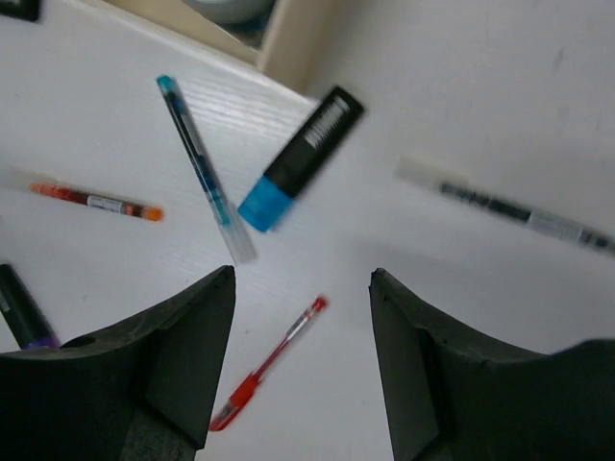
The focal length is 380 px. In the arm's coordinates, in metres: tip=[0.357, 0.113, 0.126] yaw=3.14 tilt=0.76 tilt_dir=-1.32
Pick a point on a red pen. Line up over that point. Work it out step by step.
Red pen: pixel (270, 360)
Where the gripper would land: (346, 233)
Offset right in the image ~ -0.056 m
Offset up in the image ~ -0.098 m
Image right, in the arm's axes = (cos(yaw), sin(yaw)) = (cos(3.14), sin(3.14)) = (-1.000, 0.002)
Image up, in the arm's axes = (-sin(yaw), cos(yaw)) = (-0.002, -1.000)
Move = offset right * image right + offset up * image up = -0.056 * (-1.000, 0.002) + (-0.098) * (-0.002, -1.000) = (0.056, 0.098) m
Goal = tip + move = (0.357, 0.113) + (0.056, 0.098) = (0.413, 0.211) m
Length of the move = sqrt(0.056**2 + 0.098**2) = 0.113 m
Lined up before moving (within 0.02 m)? 0.113 >= 0.02, so no
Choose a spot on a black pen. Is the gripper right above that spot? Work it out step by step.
Black pen: pixel (519, 214)
Where the gripper would land: (346, 233)
Offset right in the image ~ 0.104 m
Offset up in the image ~ 0.016 m
Image right, in the arm's axes = (cos(yaw), sin(yaw)) = (cos(3.14), sin(3.14)) = (-1.000, 0.002)
Image up, in the arm's axes = (-sin(yaw), cos(yaw)) = (-0.002, -1.000)
Move = offset right * image right + offset up * image up = 0.104 * (-1.000, 0.002) + 0.016 * (-0.002, -1.000) = (-0.104, -0.016) m
Goal = tip + move = (0.357, 0.113) + (-0.104, -0.016) = (0.253, 0.097) m
Length of the move = sqrt((-0.104)**2 + (-0.016)**2) = 0.105 m
Lined up (within 0.02 m)? 0.105 >= 0.02, so no
